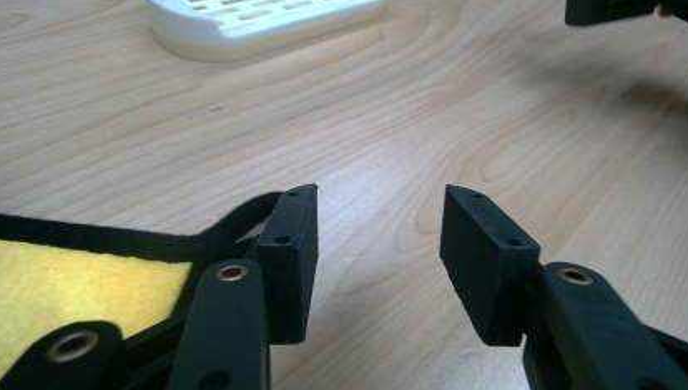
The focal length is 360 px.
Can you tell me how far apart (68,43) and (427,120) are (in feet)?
0.633

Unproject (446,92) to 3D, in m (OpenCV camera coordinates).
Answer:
(0.062, -0.062, 0.218)

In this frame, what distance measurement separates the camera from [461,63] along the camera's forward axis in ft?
0.792

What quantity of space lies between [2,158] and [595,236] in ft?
0.837

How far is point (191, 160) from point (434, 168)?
0.112 metres

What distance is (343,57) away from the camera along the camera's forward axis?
22.2 centimetres

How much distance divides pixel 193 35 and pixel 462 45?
0.179 m

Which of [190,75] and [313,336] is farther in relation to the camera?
[190,75]

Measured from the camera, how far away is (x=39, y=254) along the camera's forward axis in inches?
4.56

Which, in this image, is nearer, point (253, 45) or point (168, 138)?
point (168, 138)

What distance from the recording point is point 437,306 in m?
0.133

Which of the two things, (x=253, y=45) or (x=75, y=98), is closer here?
(x=75, y=98)

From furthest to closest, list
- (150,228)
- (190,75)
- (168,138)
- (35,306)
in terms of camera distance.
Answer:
(190,75), (168,138), (150,228), (35,306)

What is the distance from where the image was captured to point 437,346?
12.4cm

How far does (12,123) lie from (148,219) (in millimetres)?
78

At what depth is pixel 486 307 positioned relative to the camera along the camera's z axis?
76 millimetres

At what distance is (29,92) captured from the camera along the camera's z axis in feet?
0.533

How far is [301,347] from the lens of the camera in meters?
0.117

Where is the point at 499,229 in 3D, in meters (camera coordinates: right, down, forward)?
(0.033, 0.008, 0.077)

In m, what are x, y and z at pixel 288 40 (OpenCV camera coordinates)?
(-0.033, -0.093, 0.216)

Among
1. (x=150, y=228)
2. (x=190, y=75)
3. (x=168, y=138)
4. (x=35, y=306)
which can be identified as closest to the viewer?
(x=35, y=306)

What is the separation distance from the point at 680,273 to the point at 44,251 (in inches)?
10.11

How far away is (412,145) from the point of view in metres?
0.184
